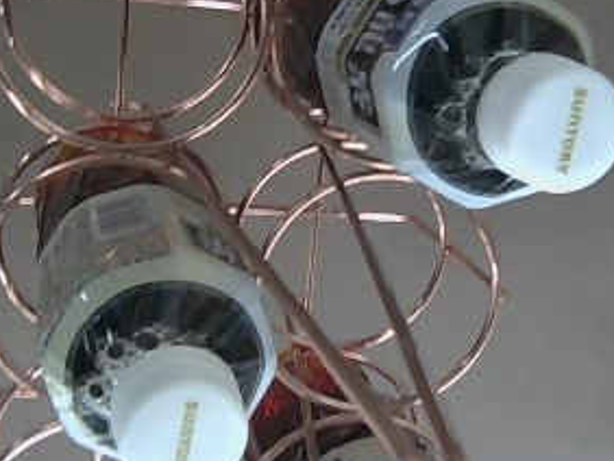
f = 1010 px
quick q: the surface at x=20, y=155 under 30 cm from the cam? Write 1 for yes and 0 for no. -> 0
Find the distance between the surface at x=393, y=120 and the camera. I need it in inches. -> That's 12.3 in.
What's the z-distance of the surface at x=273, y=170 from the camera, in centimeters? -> 55.5 cm, roughly.
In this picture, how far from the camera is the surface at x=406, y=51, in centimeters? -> Approximately 30.3 cm.
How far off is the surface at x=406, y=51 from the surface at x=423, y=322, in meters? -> About 0.311 m, straight-line.
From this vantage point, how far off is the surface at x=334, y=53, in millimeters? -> Around 391 mm.
